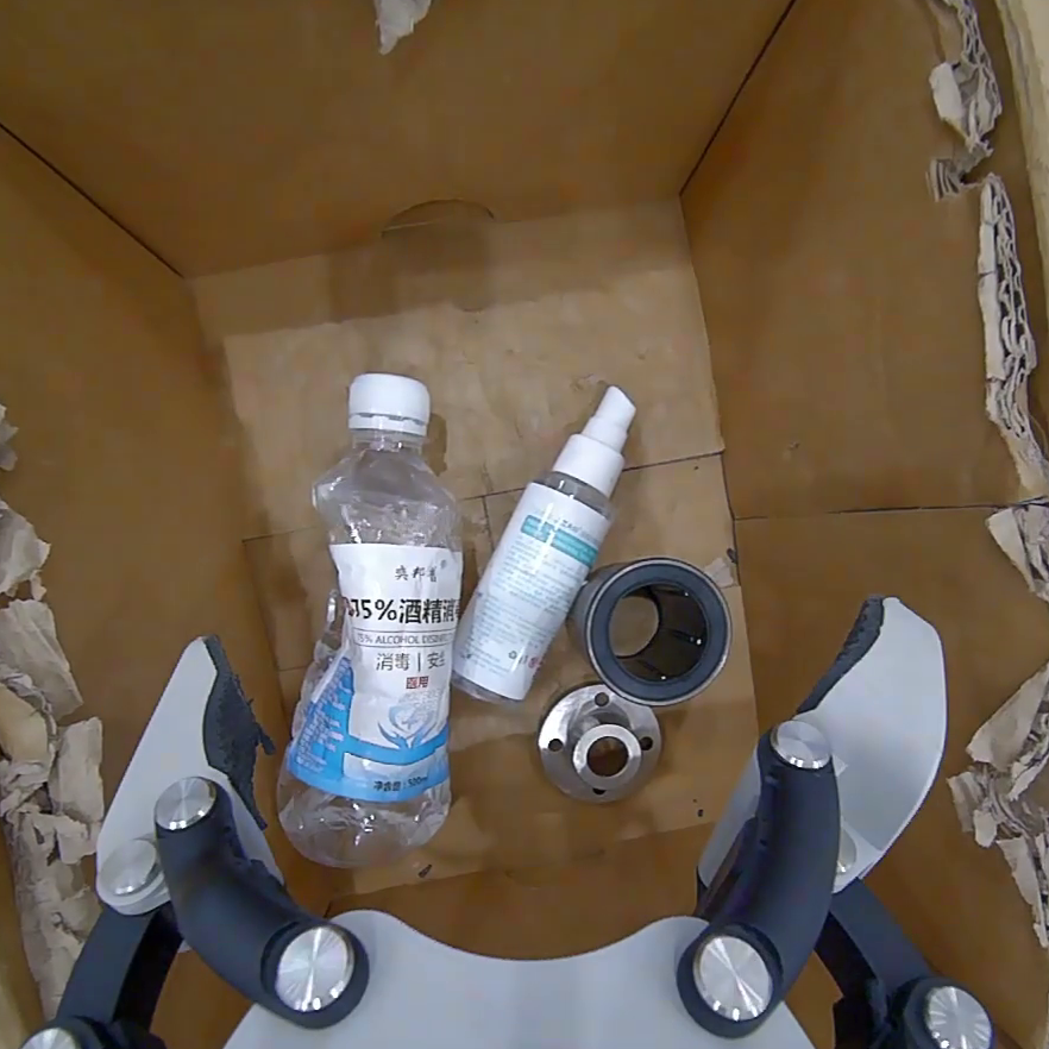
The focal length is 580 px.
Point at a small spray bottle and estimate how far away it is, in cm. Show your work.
Position in the image: (538, 565)
Edge pixels: (472, 695), (627, 395)
Apparent size = √((627 - 472)² + (695 - 395)²) = 338 px
Actual size ≈ 14.2 cm
Depth = focal length × actual size / apparent size = 580 × 14.2 / 338 = 24.4 cm
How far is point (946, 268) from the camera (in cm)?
12.8
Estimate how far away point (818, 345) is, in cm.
18.5
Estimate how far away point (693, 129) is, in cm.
20.8
